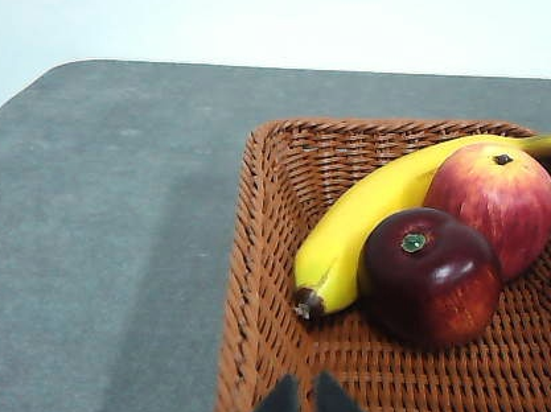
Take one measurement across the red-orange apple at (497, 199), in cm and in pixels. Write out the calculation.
True size ≈ 6.9 cm
Edge pixels: (451, 156), (546, 244)
Apparent size = √((546 - 451)² + (244 - 156)²) = 129 px
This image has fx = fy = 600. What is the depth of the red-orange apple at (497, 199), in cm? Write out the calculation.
Depth = focal length × true size / apparent size = 600 × 6.9 / 129 = 32.1 cm
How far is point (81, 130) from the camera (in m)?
0.529
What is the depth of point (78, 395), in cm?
27.1
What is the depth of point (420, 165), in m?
0.360
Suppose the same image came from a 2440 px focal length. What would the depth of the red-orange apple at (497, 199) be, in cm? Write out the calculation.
Depth = focal length × true size / apparent size = 2440 × 6.9 / 129 = 130.5 cm
